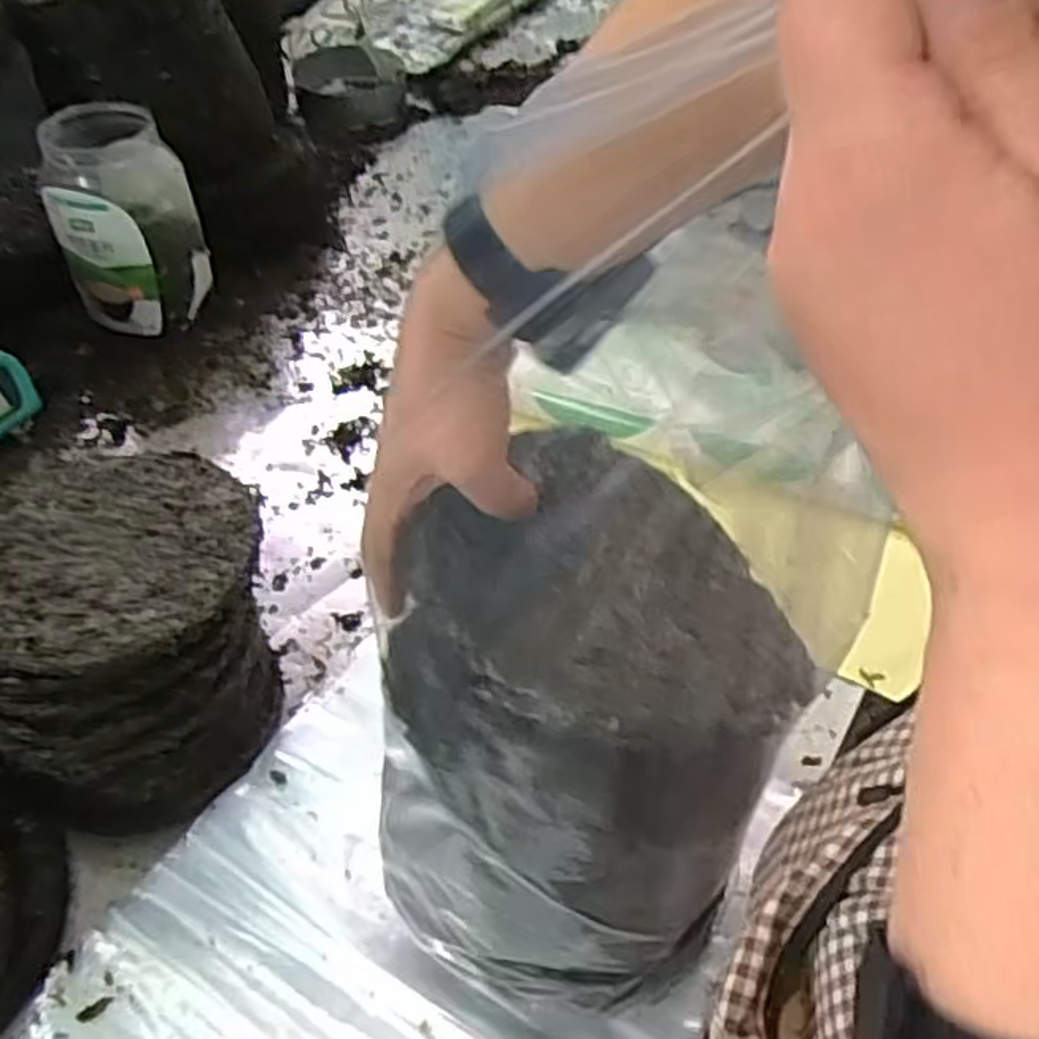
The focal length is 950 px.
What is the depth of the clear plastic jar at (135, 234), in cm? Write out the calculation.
Opposite edges: (84, 104), (162, 336)
Real size ≈ 25.9 cm
Size in the image = √((162 - 84)² + (336 - 104)²) = 245 px
Distance = focal length · real size / size in the image = 950 · 25.9 / 245 = 100.4 cm
